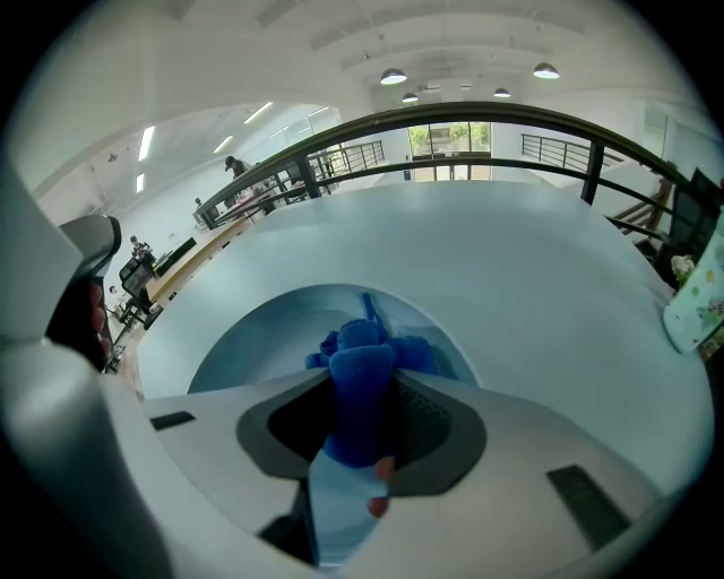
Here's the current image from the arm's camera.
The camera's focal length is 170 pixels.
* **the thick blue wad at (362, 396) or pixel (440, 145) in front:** The thick blue wad at (362, 396)
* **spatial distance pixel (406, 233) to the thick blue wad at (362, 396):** 261 millimeters
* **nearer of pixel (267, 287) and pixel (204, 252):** Pixel (267, 287)
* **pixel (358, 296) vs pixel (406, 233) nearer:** Pixel (358, 296)
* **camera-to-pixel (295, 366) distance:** 147 millimeters
